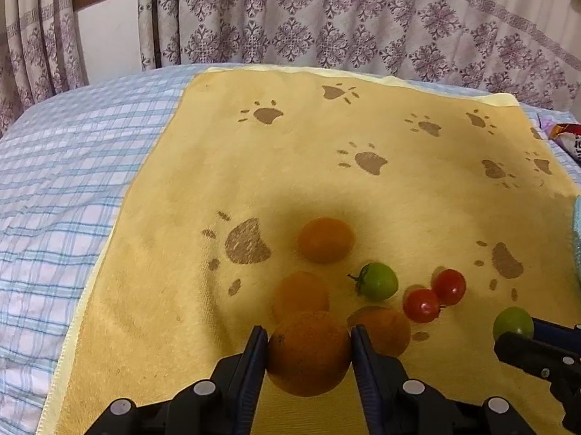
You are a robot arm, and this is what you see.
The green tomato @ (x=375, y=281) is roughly 1.2 in across.
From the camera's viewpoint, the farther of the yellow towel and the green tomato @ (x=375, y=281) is the yellow towel.
